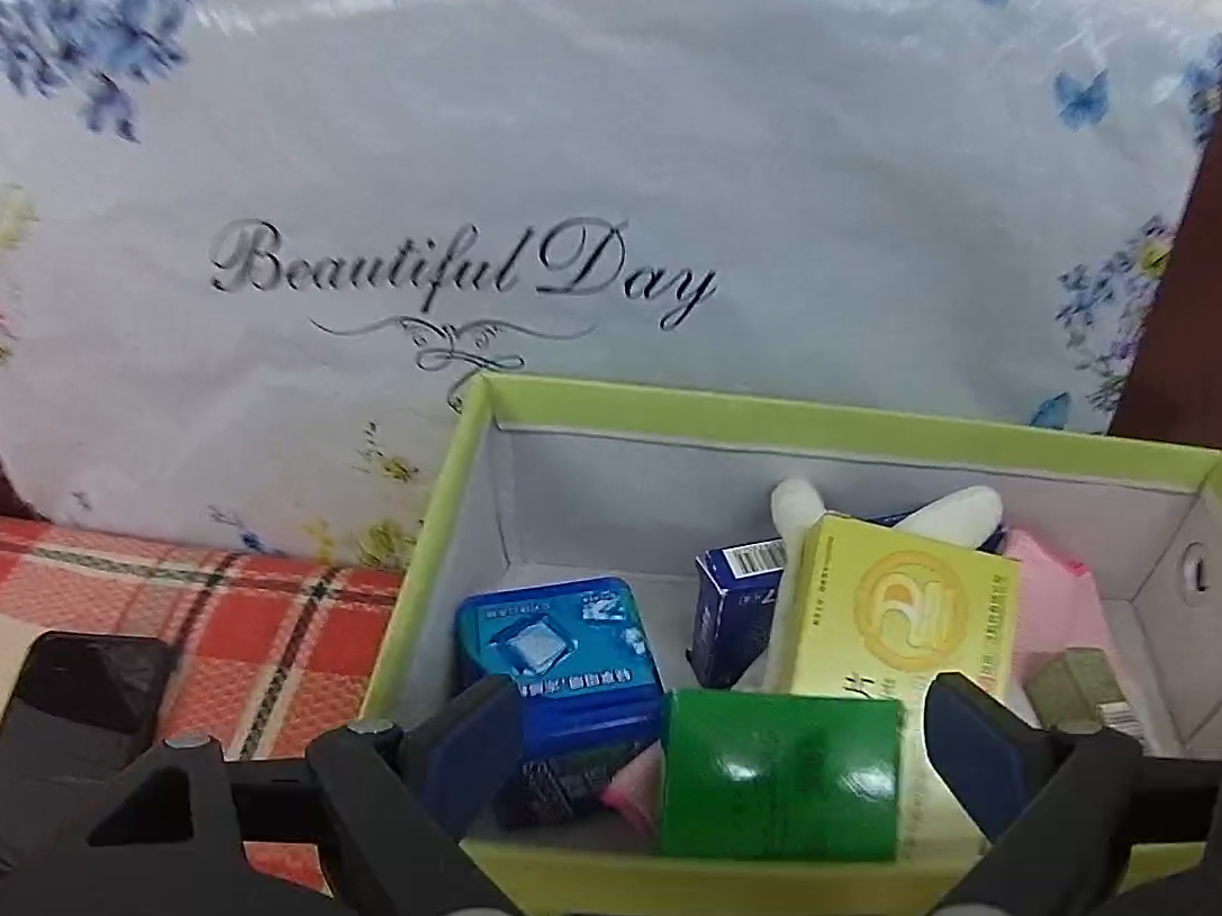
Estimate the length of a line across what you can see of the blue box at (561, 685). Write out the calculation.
Physical span ~ 6.8 cm
Opposite edges: (534, 588), (596, 810)
Span in the image = sqrt((596 - 534)**2 + (810 - 588)**2) = 230 px
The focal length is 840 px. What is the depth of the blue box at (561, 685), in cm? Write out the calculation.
Depth = focal length * physical span / span in the image = 840 * 6.8 / 230 = 24.8 cm
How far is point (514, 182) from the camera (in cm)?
23.2
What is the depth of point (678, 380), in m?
0.28
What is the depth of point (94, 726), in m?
0.23
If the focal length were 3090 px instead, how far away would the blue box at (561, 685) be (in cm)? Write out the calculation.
Depth = focal length * physical span / span in the image = 3090 * 6.8 / 230 = 91.4 cm
